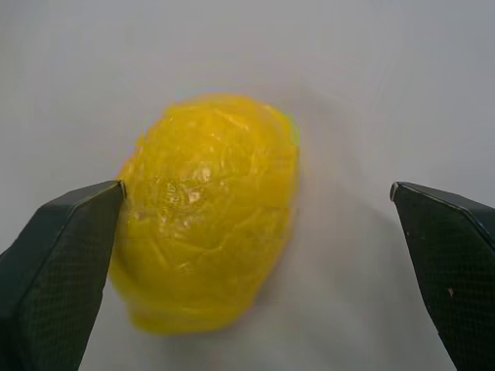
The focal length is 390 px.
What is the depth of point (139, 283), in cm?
10.0
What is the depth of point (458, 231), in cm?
7.2
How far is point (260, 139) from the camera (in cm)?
10.5
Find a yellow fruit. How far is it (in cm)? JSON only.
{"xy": [210, 176], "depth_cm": 9.8}
